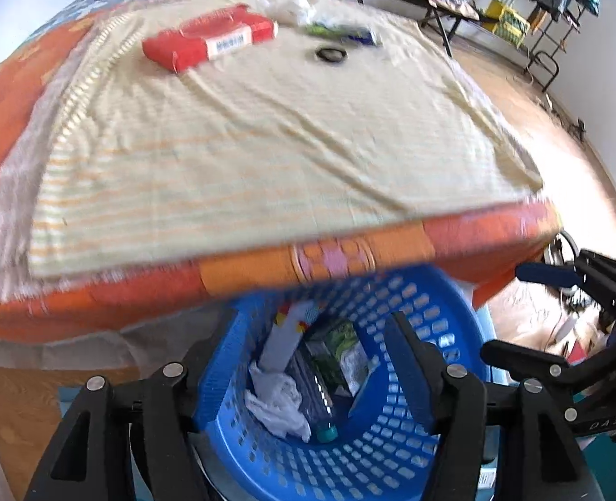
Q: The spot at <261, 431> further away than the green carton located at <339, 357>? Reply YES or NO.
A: NO
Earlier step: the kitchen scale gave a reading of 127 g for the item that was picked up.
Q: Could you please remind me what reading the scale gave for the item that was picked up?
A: The scale gave a reading of 127 g.
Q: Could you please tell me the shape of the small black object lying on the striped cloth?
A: It is shaped like a ring.
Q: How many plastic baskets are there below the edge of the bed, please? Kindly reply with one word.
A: One
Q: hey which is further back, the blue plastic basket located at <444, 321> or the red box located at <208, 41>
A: the blue plastic basket
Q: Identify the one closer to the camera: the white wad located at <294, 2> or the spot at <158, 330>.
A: the white wad located at <294, 2>
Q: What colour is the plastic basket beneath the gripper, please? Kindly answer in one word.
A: Blue
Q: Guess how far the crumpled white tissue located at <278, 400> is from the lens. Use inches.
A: about 13 in
